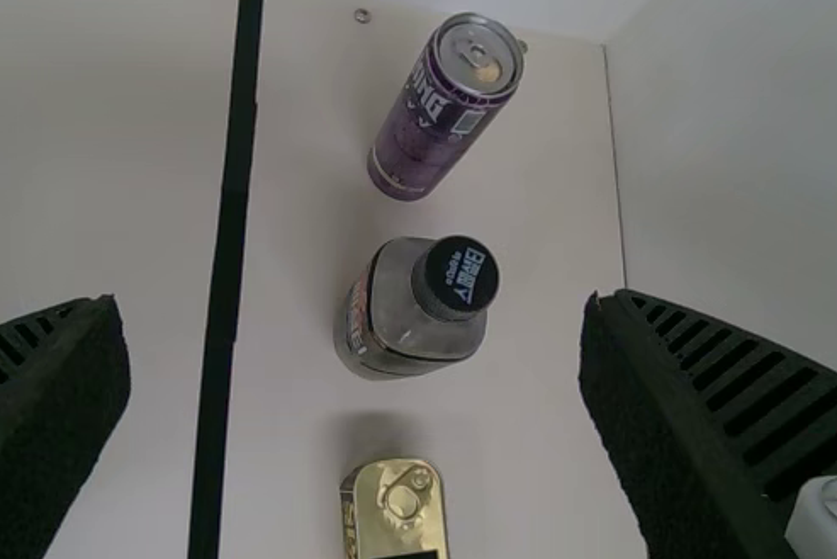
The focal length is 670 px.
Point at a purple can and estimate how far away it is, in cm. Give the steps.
Location: (466, 73)
Edges: (405, 87), (481, 131)
Size in the image = sqrt((481 - 405)**2 + (131 - 87)**2) = 88 px
Real size ~ 5.3 cm
Depth = focal length * real size / size in the image = 670 * 5.3 / 88 = 40.4 cm
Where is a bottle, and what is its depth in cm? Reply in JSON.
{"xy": [413, 313], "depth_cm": 33.6}
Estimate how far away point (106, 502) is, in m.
0.391
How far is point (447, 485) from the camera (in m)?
0.453
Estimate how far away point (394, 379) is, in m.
0.463
